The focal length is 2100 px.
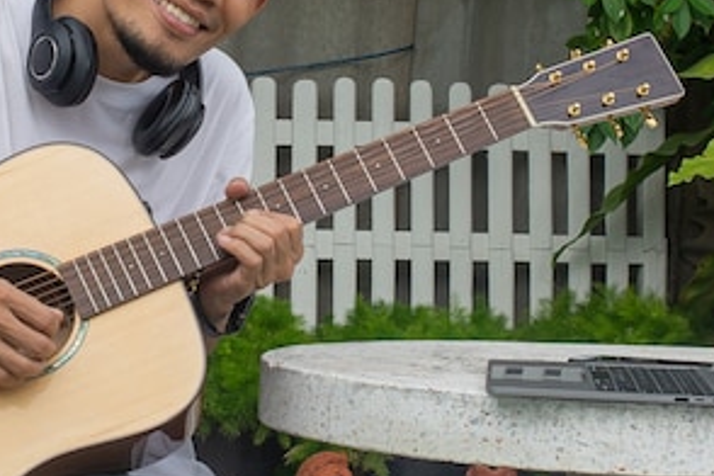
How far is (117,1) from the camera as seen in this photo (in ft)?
7.79

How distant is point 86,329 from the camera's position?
2.19 m

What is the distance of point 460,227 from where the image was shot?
544 cm

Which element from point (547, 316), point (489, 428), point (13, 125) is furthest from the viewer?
point (547, 316)

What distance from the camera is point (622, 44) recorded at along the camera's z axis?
95.2 inches

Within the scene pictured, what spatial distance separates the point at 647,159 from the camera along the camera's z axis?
209 inches

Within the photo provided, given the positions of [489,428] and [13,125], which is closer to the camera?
[489,428]

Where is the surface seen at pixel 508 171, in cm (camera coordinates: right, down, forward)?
(39, -17, 549)

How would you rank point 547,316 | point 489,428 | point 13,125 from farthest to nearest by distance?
point 547,316 → point 13,125 → point 489,428

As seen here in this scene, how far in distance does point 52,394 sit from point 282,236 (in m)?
0.31

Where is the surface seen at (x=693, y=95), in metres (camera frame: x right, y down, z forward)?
(0.88, -0.37, 5.54)

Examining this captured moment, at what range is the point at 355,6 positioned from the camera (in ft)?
18.1

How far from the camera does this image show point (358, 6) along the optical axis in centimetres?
553

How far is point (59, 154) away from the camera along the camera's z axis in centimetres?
227

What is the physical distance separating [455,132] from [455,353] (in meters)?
0.28

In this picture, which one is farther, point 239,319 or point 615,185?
point 615,185

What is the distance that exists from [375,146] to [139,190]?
0.94ft

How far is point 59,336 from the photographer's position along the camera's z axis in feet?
7.13

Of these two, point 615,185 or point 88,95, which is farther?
point 615,185

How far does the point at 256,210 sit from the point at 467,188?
318cm

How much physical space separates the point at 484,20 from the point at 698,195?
2.36ft

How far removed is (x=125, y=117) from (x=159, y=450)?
40 centimetres

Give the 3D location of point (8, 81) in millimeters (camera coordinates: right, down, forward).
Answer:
(-391, -176, 2341)
